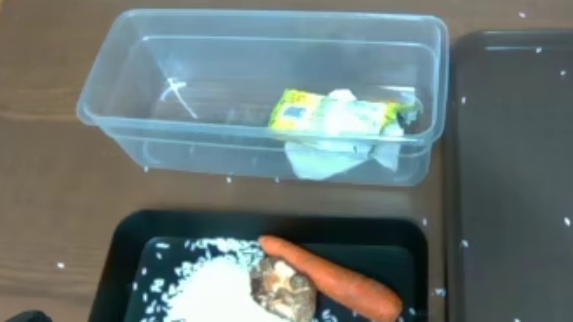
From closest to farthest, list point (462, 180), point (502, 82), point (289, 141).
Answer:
point (289, 141), point (462, 180), point (502, 82)

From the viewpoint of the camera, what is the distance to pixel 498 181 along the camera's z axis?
0.501 m

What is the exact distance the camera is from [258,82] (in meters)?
0.601

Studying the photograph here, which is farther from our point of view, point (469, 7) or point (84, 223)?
point (469, 7)

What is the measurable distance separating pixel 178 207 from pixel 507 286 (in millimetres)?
306

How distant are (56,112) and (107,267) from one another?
22.7cm

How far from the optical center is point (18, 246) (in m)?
0.566

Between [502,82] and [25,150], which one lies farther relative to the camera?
[25,150]

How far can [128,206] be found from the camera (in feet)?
1.857

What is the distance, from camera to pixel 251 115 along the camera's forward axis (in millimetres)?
589

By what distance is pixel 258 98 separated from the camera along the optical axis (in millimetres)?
599

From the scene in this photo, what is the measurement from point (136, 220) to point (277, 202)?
0.422ft

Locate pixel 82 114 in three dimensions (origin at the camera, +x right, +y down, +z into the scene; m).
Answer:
(-0.178, -0.042, 0.509)

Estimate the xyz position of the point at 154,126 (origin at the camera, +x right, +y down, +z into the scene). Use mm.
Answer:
(-111, -30, 487)

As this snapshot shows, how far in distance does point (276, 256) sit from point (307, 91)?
0.182 meters

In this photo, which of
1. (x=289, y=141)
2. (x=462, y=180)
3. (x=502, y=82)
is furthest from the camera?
(x=502, y=82)

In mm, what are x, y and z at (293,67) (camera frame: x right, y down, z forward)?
(8, -96, 577)

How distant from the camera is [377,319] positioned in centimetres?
44.6

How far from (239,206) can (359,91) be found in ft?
0.539

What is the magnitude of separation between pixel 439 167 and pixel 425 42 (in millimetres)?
117

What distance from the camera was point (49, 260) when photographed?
21.75 inches

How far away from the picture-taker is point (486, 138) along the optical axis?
0.525 m

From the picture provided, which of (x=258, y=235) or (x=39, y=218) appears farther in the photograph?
(x=39, y=218)
